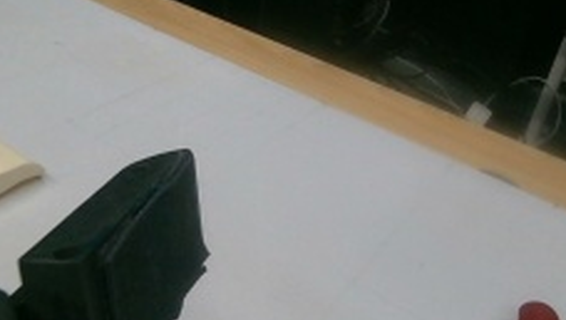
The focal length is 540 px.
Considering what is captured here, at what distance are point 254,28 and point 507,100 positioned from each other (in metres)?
0.846

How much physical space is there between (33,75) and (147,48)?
98 mm

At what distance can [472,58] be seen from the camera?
176.8 cm

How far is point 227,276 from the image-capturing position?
11.76 inches

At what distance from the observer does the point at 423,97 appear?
175.4 centimetres

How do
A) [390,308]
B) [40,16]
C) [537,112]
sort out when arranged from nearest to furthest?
[390,308] → [40,16] → [537,112]

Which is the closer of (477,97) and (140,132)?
(140,132)

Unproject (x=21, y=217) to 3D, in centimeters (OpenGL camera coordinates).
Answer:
(-14.6, -3.3, -32.9)

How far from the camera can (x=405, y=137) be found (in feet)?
1.489

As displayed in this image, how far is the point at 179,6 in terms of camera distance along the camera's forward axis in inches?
25.29

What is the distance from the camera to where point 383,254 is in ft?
1.038

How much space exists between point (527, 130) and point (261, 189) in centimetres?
145.9

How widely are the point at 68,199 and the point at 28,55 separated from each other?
0.197 m

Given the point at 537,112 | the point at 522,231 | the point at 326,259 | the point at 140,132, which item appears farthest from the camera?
the point at 537,112

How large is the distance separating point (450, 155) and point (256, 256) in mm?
207

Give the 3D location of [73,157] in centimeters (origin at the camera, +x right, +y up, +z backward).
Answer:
(-13.5, 0.2, -37.7)

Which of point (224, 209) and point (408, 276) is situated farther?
point (224, 209)

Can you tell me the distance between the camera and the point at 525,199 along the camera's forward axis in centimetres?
36.4

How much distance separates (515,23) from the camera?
5.188 feet

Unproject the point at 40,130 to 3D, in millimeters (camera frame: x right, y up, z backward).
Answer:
(-164, 20, -399)

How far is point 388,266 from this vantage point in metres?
0.309

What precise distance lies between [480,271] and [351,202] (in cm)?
9.4

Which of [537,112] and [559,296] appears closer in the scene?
[559,296]
